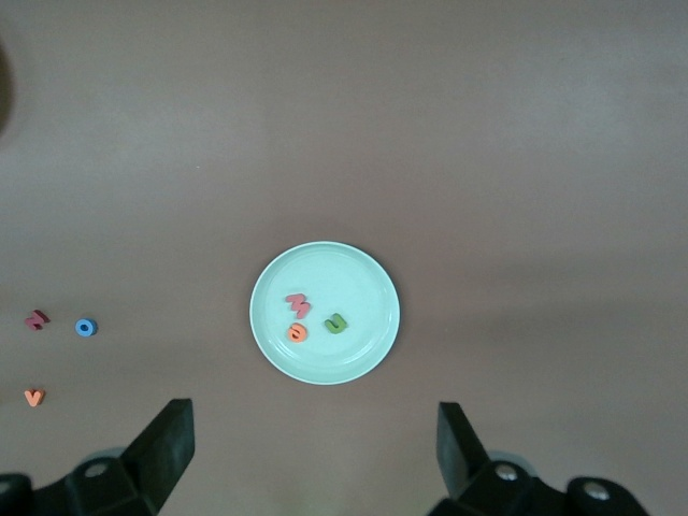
<question>Is the camera more than 140 cm away from the surface at (382, 360)? Answer yes or no.</question>
<answer>No</answer>
<question>Give me the range from the camera to the surface at (100, 58). (in cm) Tell me briefly.</question>
<answer>Approximately 52.1 cm.</answer>
<question>Give me the range from the camera to the surface at (353, 130). (in cm) Tell me briefly.</question>
<answer>53.2 cm or so.</answer>
<question>Estimate the true distance between the surface at (353, 130) and the surface at (382, 360). (in cm) Tell me briefly.</question>
<answer>The distance is about 31.6 cm.</answer>
<question>does the surface at (161, 134) exceed 30 cm in distance from the camera
Answer yes or no.</question>
<answer>Yes</answer>
<question>What's the range from the camera to the surface at (163, 184)? (in cm) Tell me briefly.</question>
<answer>Approximately 54.8 cm.</answer>
<question>Checking: how far is the surface at (132, 259) from my camera right now? (in cm) Tell me briefly.</question>
<answer>The depth is 56.8 cm.</answer>
